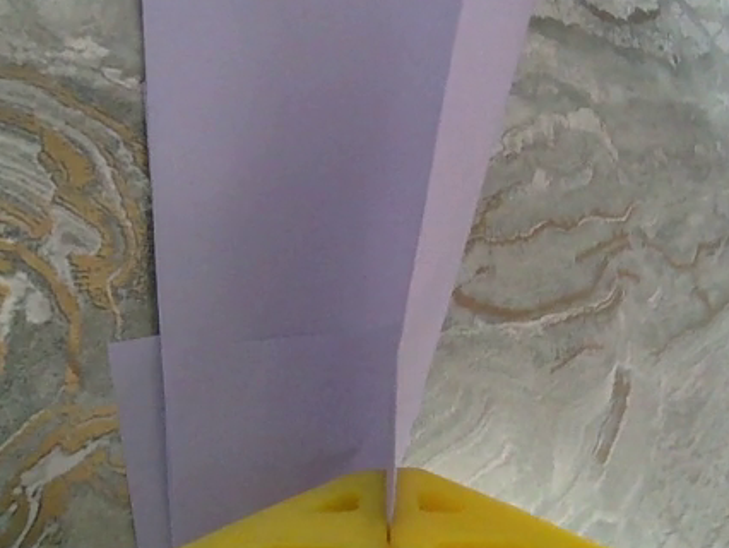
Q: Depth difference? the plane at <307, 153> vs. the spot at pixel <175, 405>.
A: 24 mm
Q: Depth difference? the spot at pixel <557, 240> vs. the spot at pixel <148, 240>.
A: 50 mm
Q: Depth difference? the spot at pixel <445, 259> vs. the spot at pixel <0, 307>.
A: 44 mm
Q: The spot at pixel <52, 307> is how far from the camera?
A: 96 mm
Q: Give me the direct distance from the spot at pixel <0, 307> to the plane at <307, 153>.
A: 58 mm
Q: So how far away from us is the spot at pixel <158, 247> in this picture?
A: 107 mm
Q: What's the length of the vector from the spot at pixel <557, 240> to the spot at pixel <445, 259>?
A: 34 mm
